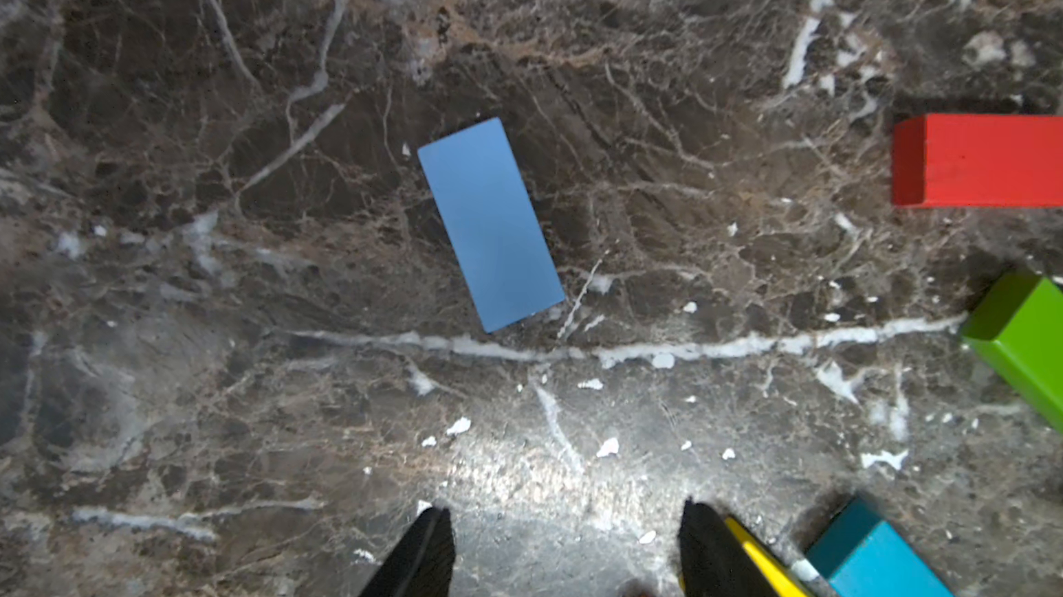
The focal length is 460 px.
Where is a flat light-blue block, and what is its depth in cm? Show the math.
Pixel: (489, 224)
Edges: (450, 241), (534, 209)
Span in pixels = √((534 − 450)² + (241 − 209)²) = 90 px
Real span ≈ 2.9 cm
Depth = focal length × real span ÷ span in pixels = 460 × 2.9 ÷ 90 = 14.8 cm
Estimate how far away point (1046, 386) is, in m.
0.163
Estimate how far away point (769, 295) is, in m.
0.171
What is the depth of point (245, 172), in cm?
15.8
